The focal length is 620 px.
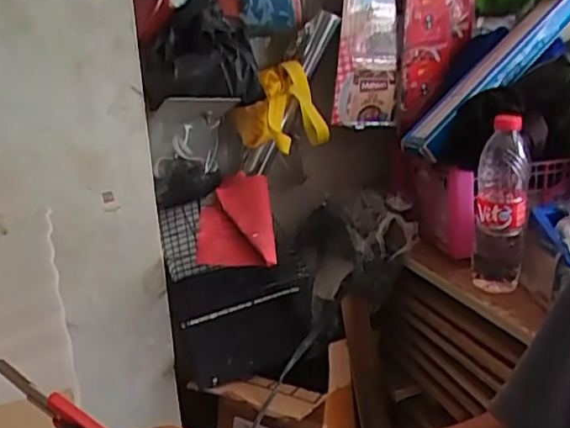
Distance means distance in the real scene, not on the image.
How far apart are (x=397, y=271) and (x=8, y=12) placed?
2.007 feet

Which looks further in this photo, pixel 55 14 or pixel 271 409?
pixel 271 409

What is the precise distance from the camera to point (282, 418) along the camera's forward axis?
84.5 cm

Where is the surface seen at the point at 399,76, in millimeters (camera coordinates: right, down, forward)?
(172, -206, 935)

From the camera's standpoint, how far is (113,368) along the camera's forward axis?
909 mm

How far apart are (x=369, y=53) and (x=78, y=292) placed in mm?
526

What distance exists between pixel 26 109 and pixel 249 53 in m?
0.28

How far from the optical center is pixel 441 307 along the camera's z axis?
868mm

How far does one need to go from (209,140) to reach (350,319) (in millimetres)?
341

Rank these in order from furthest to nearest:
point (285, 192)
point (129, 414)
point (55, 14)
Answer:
point (285, 192) → point (129, 414) → point (55, 14)

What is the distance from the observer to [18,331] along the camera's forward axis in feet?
1.75

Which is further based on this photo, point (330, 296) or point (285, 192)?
point (285, 192)

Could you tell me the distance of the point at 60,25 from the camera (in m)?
0.73

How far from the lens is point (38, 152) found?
0.77 m

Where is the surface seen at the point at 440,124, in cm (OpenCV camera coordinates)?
(22.1, -12.8, 88.6)

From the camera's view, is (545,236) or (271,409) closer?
(545,236)

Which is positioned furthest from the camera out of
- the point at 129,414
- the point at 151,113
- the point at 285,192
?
the point at 285,192

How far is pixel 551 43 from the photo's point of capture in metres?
0.92

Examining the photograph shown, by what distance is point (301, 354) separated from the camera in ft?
2.94

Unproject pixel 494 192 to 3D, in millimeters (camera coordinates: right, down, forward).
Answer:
(263, -27, 786)

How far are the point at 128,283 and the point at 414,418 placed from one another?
0.50 meters

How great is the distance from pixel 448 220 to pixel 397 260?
94 mm

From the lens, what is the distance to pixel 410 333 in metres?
0.95
